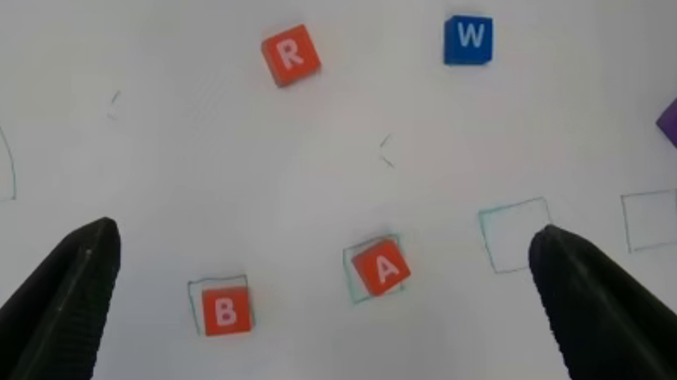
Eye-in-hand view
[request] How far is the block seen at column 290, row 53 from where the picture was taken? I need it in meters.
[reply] 0.358 m
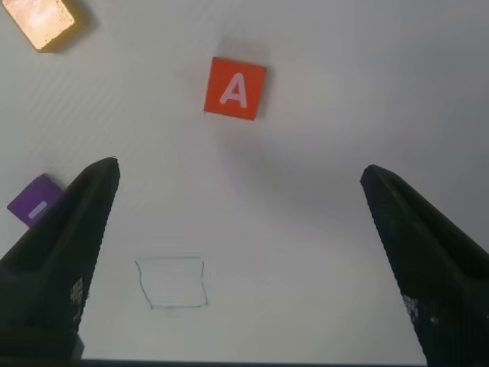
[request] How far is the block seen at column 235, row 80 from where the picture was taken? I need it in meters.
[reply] 0.181 m
